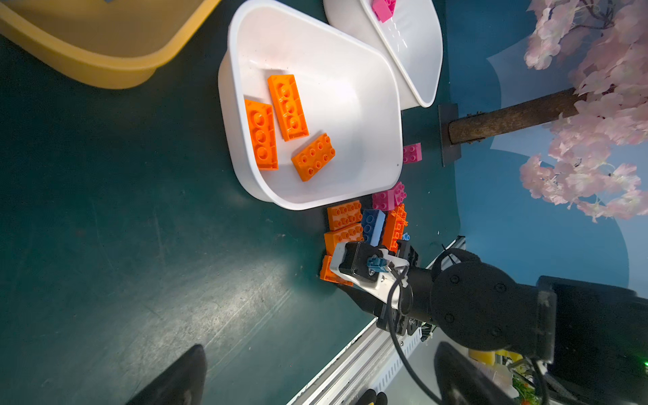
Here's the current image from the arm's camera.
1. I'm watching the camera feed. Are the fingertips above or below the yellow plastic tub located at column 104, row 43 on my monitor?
Below
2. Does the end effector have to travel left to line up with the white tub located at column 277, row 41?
Yes
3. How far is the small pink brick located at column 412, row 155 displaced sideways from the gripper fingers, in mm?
Right: 187 mm
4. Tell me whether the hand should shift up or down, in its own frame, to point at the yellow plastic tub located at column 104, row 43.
Up
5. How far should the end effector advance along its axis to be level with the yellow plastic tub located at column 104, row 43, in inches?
6 in
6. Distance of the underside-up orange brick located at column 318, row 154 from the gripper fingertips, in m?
0.24 m
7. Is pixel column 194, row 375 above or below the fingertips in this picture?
Below
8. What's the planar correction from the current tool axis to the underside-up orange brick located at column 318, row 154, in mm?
Right: 1 mm, up: 31 mm
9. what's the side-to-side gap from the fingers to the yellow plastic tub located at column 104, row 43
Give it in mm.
Left: 154 mm
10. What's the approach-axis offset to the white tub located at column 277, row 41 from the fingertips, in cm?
22 cm
